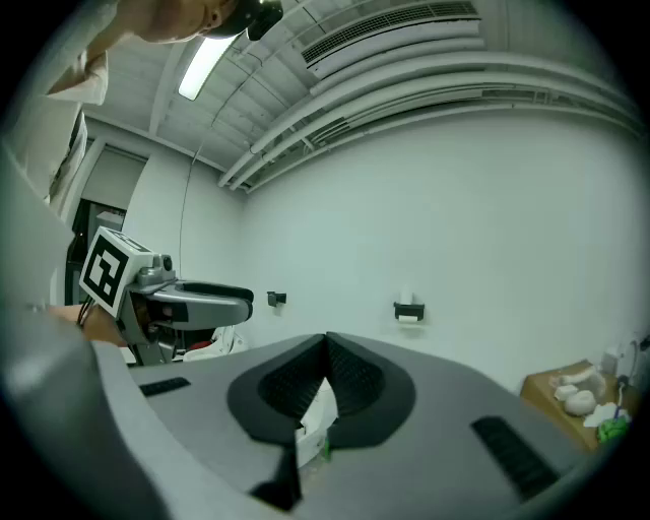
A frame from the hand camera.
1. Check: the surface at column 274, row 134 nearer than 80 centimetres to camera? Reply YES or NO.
NO
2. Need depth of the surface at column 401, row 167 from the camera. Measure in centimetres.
Roughly 95.3 centimetres.
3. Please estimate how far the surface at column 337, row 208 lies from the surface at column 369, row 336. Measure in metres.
It's about 0.961 metres.
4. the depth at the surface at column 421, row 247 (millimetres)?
819 millimetres from the camera.
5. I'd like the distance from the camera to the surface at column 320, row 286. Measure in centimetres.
Close to 115.5 centimetres.
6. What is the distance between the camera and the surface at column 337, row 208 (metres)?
Estimated at 1.195 metres.
